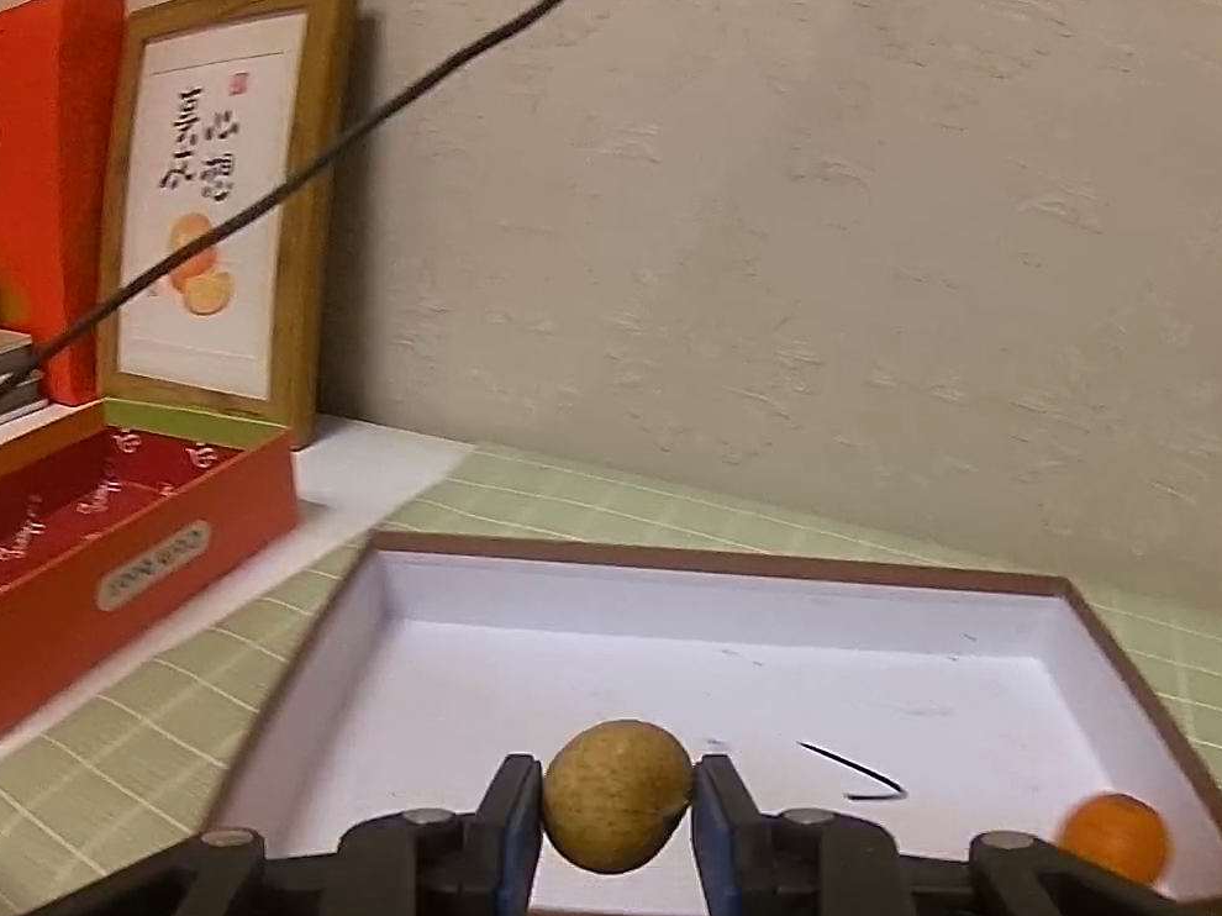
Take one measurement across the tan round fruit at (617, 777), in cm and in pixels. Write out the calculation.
Actual size ≈ 2.4 cm
Opposite edges: (617, 721), (617, 872)
Size in the image = 872 − 721 = 151 px
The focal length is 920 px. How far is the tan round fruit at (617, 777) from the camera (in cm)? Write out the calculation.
Depth = focal length × actual size ÷ size in the image = 920 × 2.4 ÷ 151 = 14.6 cm
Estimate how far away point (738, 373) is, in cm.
55.6
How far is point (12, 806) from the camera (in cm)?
27.6
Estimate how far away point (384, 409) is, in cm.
67.0
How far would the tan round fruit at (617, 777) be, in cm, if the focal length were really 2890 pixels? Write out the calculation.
Depth = focal length × actual size ÷ size in the image = 2890 × 2.4 ÷ 151 = 45.9 cm
